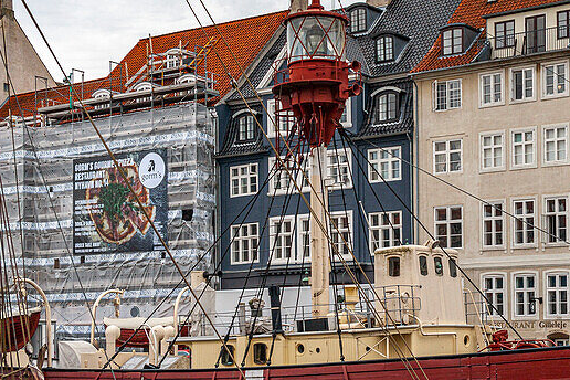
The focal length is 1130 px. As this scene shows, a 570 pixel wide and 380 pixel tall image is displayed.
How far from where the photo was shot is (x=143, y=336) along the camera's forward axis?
37.2 m

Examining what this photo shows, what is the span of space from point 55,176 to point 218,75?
29.0 ft

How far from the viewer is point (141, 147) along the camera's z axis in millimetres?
50235

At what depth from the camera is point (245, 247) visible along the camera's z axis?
157 ft

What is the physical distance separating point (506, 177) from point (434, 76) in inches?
196

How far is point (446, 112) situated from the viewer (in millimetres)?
42005

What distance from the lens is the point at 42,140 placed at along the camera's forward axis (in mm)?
54004

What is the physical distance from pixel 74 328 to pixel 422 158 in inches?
736

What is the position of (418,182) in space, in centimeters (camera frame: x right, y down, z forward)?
(504, -27, 4255)

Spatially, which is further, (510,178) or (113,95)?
(113,95)

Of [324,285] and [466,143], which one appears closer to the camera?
[324,285]

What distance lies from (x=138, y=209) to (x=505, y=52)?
1787cm

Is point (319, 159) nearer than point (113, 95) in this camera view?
Yes

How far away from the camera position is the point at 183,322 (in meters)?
31.0

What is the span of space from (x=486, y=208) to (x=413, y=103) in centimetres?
533

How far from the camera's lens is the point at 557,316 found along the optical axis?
126 ft

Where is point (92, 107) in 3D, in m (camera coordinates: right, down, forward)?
(-8.90, -3.83, 53.56)

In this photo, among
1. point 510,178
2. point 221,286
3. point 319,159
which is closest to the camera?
point 319,159

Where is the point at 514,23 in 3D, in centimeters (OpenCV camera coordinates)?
(838, -610, 4072)

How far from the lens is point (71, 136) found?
53.1 meters

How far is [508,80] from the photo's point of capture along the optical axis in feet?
133

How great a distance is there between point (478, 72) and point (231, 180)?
41.5 ft

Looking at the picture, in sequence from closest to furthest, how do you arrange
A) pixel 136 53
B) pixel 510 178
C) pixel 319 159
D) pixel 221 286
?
pixel 319 159 → pixel 510 178 → pixel 221 286 → pixel 136 53
